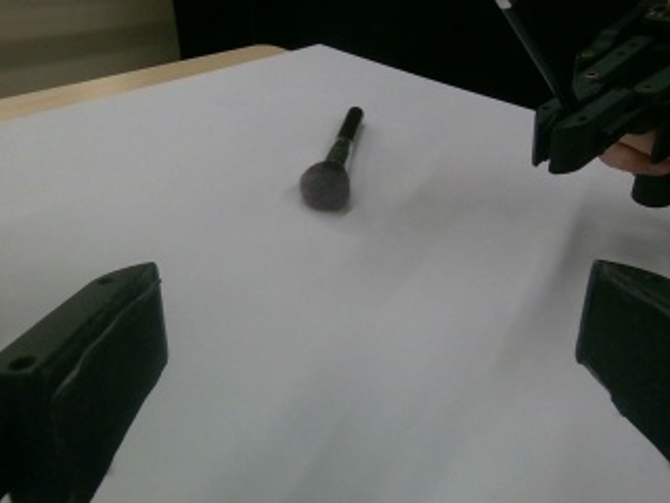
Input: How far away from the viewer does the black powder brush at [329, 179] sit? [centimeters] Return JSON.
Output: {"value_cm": 29.9}
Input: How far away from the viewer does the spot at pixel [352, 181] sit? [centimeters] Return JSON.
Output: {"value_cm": 34.6}
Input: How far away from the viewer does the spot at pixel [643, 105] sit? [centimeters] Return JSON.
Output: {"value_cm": 19.2}
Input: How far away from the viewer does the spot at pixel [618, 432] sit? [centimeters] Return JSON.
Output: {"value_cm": 19.9}
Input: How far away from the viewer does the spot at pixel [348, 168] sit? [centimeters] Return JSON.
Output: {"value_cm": 34.2}
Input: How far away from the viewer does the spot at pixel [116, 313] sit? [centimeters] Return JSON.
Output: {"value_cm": 7.4}
